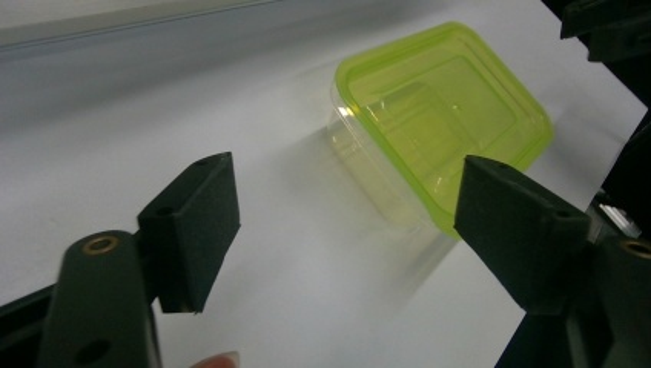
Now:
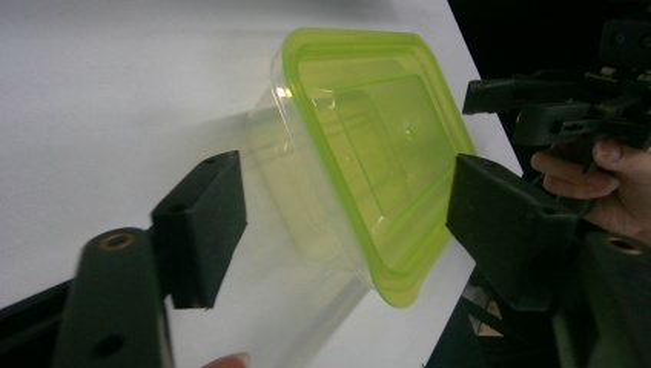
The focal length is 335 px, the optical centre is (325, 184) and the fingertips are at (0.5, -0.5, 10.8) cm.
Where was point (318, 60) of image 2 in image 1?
[367, 74]
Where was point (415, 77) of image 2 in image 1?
[460, 57]
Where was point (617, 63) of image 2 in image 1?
out of view
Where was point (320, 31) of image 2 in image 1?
[360, 56]
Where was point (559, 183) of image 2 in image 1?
out of view
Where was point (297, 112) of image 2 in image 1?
[356, 120]
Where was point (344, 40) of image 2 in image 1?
[382, 55]
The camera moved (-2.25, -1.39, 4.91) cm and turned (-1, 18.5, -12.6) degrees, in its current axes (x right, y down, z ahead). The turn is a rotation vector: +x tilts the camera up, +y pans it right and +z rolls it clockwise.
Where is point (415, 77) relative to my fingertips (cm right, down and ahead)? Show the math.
Match in image 1: (460, 57)
Lens distortion: small
Without the rotation = (460, 57) rotated by (1, -18.5, 12.6) degrees = (369, 80)
Disparity in x = 369 - 415 = -46 px
Pixels from centre = 369 - 325 = 44 px
Depth = (focal length * move right - pixels from centre * move ahead) / disparity = (335 * (-2.25) - 44 * 4.91) / (-46) = (-753.75 - 216.04) / (-46) = -969.79 / (-46) = 21.1 cm
Right of the camera = (x - centre x) * depth / focal length = (415 - 325) * 21.1 / 335 = 5.7 cm
Down from the camera = (y - centre y) * depth / focal length = (77 - 184) * 21.1 / 335 = -6.7 cm
From the fingertips = (right, down, depth) - fingertips = (5.7, -6.7, 21.1) - (0.5, -0.5, 10.8) = (5.2, -6.2, 10.3) cm
If I closed now, would that point be between the fingertips? no
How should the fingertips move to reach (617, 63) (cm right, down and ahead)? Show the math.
Match in image 1: out of view, so can't triangulate
Estimated depth ~ 24.2 cm
Right of the camera ~ 21.4 cm
Down from the camera ~ -8.8 cm
From the fingertips = (right, down, depth) - fingertips = (21.4, -8.8, 24.2) - (0.5, -0.5, 10.8) = (20.9, -8.3, 13.4) cm
If I closed now, would that point be between the fingertips? no
